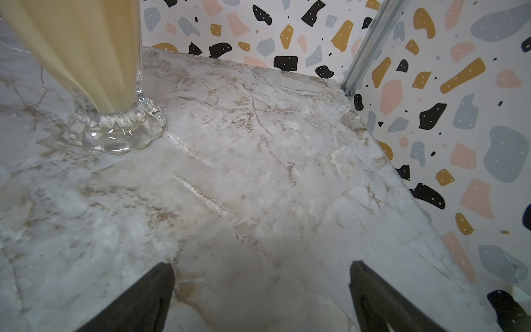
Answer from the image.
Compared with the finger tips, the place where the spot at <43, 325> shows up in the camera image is lower.
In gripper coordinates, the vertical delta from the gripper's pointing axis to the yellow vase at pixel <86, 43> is 10.1 cm up.
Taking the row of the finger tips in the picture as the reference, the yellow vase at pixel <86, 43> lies above it.
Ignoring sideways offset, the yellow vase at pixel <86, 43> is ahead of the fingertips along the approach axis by 8.7 cm.
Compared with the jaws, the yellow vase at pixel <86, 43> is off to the left.
